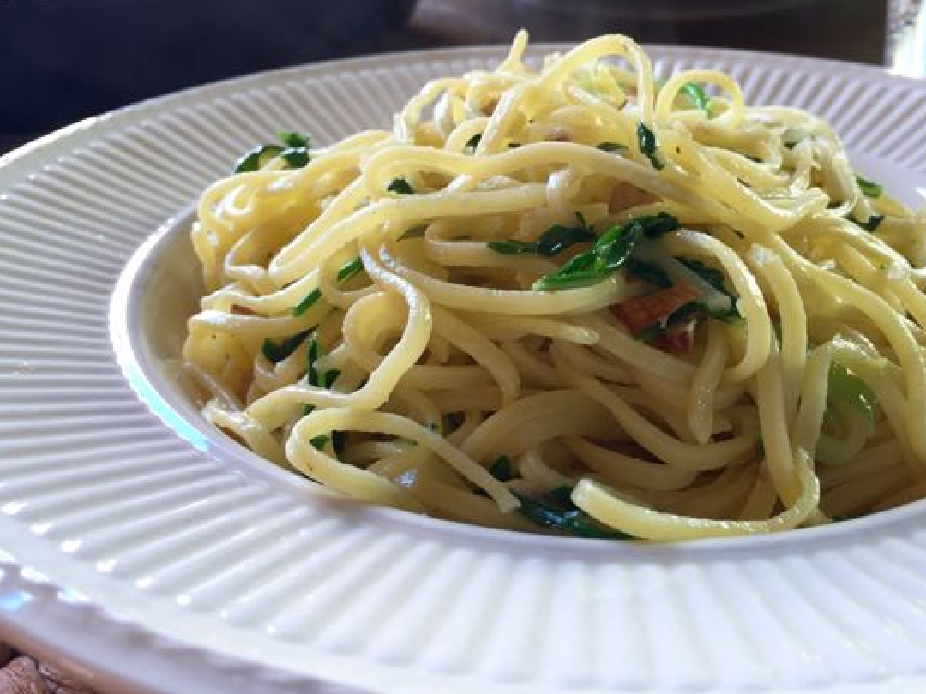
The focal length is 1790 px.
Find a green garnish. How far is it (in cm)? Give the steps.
Location: (607, 254)
Endpoints: (535, 290), (674, 216)
Size in the image = √((674 - 535)² + (290 - 216)²) = 157 px
Actual size ≈ 2.7 cm
Depth = focal length × actual size / size in the image = 1790 × 2.7 / 157 = 30.8 cm
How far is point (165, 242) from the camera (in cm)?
36.6
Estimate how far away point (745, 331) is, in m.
0.31
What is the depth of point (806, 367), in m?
0.31
